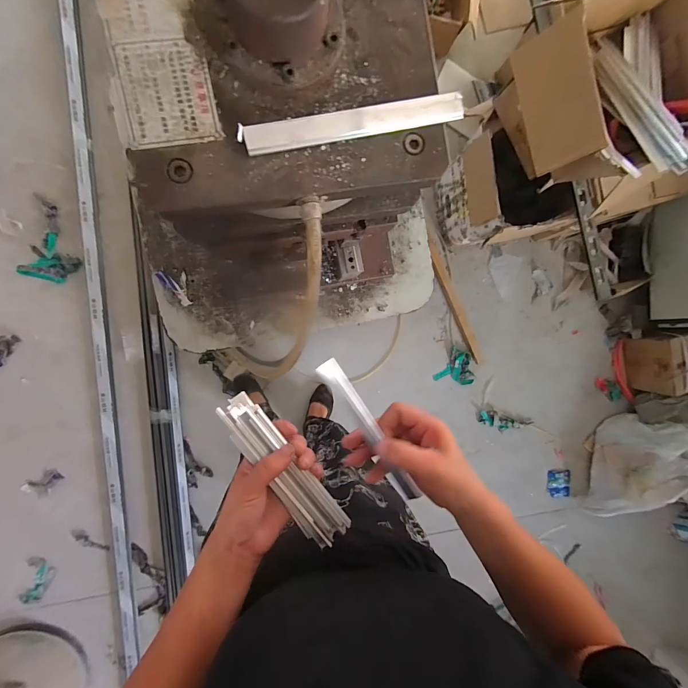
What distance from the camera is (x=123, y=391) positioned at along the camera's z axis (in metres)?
1.256

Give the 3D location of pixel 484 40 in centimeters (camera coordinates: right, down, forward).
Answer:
(58.8, -127.0, 146.3)

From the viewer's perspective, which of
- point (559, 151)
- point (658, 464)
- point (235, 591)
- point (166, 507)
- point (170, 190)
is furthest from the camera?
point (658, 464)

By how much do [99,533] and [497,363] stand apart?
177.4 cm

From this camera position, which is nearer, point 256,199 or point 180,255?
point 256,199

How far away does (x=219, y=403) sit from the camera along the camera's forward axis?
1323mm

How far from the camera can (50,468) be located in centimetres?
126.7

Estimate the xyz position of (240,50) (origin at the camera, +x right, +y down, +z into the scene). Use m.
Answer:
(-0.068, -0.192, 0.225)

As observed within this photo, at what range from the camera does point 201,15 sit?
231 millimetres

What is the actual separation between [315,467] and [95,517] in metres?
1.433

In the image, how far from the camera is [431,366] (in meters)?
1.481

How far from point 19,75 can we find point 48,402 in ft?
3.874

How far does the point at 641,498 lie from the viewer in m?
1.445

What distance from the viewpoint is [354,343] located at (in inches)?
56.42

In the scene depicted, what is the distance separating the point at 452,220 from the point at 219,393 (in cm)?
117.0

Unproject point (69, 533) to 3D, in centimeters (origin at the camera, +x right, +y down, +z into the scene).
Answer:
(-106.0, 73.4, 126.2)

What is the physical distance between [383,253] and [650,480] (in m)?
1.706

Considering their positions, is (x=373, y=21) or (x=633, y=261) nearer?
(x=373, y=21)

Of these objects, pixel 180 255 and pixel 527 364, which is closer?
pixel 180 255

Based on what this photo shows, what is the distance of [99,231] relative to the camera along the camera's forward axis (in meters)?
1.205

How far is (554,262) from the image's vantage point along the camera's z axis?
1576 mm

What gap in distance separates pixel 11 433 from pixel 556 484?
228.2 cm

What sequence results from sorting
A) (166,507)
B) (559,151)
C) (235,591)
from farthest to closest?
1. (166,507)
2. (559,151)
3. (235,591)
